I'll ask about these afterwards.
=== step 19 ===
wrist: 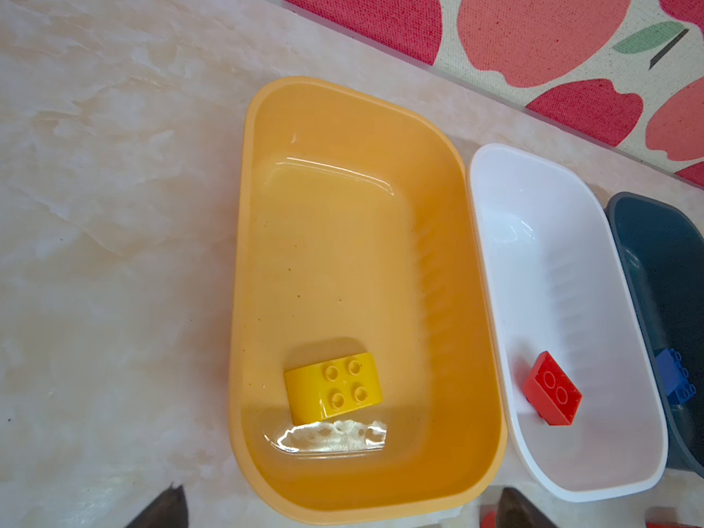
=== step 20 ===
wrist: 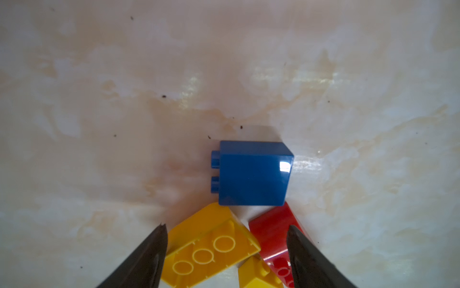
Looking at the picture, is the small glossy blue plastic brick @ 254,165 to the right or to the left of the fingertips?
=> Right.
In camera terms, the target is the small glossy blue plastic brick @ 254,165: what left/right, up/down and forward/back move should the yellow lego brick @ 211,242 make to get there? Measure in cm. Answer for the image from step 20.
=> 2.4cm right; 4.5cm up; 1.3cm back.
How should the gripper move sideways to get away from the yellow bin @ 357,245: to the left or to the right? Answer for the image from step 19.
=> Left.
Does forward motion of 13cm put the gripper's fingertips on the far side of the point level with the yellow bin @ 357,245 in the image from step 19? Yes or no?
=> No.
